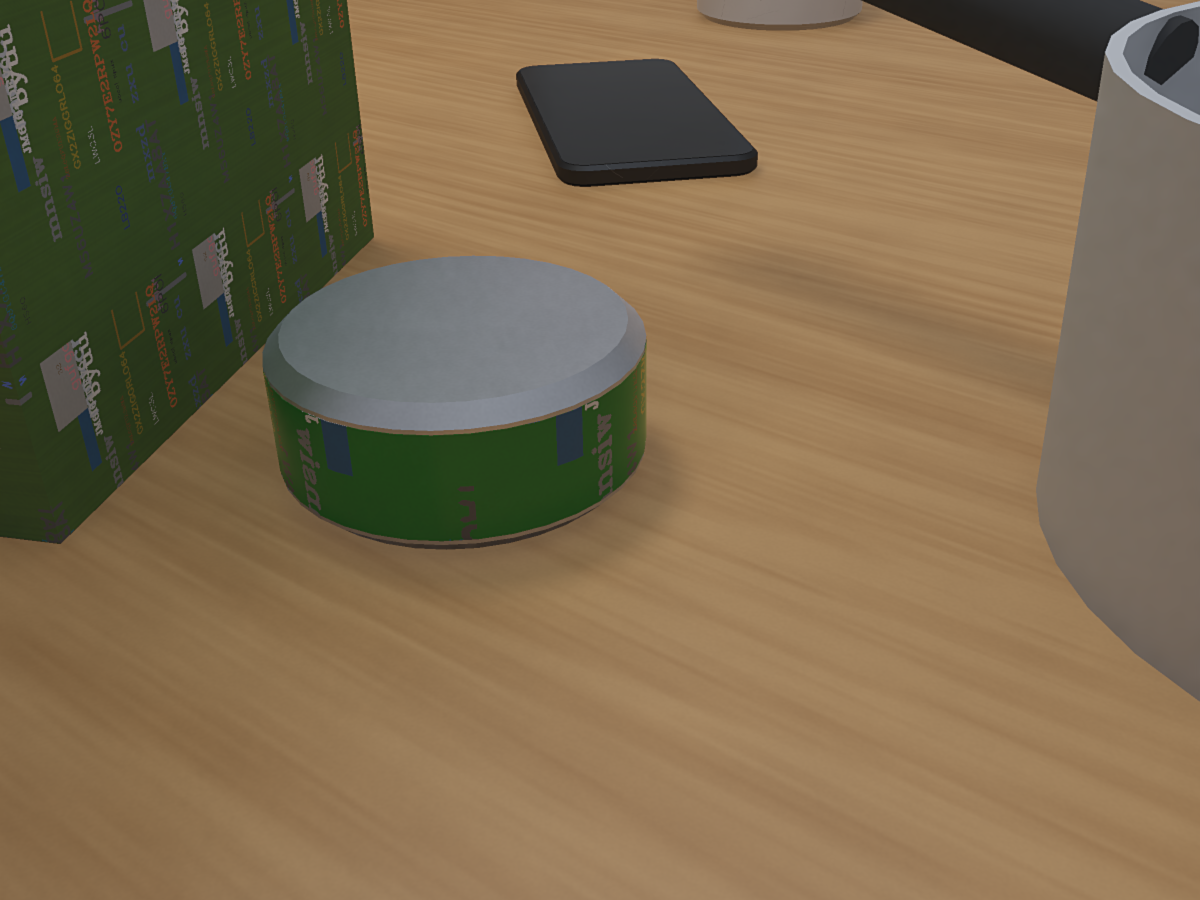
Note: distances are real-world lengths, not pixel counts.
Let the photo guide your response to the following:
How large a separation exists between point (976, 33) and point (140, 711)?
0.228 meters

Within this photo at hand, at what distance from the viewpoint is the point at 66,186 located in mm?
253

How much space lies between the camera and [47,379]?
0.253 meters

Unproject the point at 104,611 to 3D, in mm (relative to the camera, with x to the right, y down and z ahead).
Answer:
(-97, 32, 244)

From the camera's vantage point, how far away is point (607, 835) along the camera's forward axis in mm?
193

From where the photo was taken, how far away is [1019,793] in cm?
19.9

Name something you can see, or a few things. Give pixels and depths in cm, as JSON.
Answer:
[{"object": "can", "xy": [458, 400], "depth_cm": 24.3}]

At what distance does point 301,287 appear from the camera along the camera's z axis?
1.198 ft

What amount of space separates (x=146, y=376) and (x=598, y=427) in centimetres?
11.1

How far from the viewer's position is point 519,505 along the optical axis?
25.3cm

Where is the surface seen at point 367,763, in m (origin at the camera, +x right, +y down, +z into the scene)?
(-0.039, 0.052, 0.207)

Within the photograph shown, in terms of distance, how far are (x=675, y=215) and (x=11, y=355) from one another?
24.5cm

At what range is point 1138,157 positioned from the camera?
0.206 m

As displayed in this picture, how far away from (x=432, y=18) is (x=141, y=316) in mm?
494

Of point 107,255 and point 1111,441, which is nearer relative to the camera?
point 1111,441

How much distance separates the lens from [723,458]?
0.290m

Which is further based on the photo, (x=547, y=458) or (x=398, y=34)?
(x=398, y=34)

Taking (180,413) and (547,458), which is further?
(180,413)
